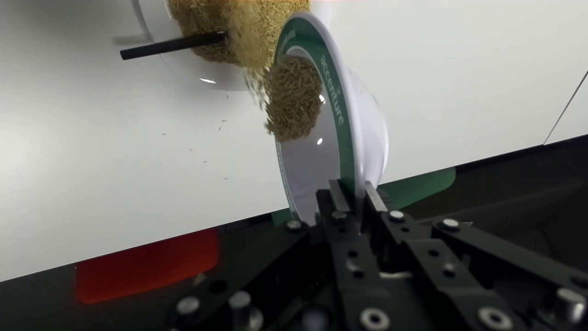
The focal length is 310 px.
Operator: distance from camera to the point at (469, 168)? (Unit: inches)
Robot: about 67.3 inches
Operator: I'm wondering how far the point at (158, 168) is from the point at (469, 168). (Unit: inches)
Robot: about 65.4 inches
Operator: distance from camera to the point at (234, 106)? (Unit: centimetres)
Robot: about 50.6 centimetres
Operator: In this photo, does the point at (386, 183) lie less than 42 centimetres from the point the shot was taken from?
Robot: no
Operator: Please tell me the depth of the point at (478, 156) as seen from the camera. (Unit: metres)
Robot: about 0.712 metres
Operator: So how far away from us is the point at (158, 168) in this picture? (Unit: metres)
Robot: about 0.590 metres
